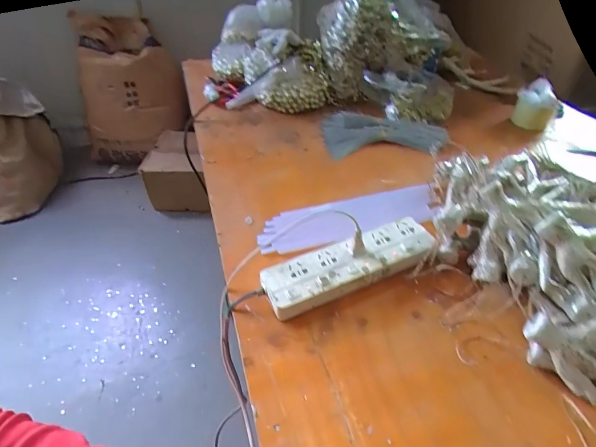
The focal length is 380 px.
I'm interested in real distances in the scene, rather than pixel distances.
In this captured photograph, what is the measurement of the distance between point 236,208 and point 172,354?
58.3 centimetres

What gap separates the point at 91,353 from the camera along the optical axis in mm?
1110

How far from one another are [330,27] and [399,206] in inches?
20.51

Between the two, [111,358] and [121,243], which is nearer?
[111,358]

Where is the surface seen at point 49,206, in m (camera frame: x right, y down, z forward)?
(-1.076, -0.073, 1.634)

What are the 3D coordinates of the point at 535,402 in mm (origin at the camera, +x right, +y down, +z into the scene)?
(253, 192, 402)

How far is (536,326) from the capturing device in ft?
1.311

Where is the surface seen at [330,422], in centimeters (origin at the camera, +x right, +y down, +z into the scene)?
(3.3, 20.6, 39.0)

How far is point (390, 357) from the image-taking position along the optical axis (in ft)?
1.449

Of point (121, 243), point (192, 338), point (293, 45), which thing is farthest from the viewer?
point (121, 243)

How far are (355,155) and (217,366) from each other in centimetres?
71.9

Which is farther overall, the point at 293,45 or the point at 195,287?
the point at 195,287

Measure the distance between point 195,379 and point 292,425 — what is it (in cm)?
76.6

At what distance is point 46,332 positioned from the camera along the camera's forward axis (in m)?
1.193

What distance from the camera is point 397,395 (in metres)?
0.411

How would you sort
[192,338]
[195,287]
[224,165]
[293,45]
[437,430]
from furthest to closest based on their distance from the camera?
[195,287] > [192,338] > [293,45] > [224,165] > [437,430]

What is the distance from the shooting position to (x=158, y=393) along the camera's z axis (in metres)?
1.019

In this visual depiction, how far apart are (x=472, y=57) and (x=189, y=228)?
1.158 m

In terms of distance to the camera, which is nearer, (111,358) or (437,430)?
(437,430)

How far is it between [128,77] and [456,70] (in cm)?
133.8

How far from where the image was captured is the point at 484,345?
1.460ft

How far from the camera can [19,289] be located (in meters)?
1.356

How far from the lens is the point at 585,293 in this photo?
40.9cm
